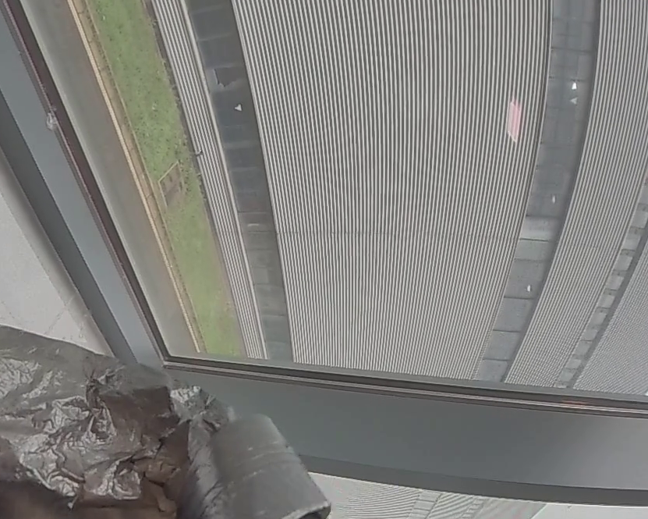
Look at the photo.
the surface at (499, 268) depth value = 58.2 centimetres
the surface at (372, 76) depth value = 46.1 centimetres
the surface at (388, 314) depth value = 65.6 centimetres
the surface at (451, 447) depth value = 62.6 centimetres
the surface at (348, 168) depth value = 53.0 centimetres
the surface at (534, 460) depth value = 60.6 centimetres
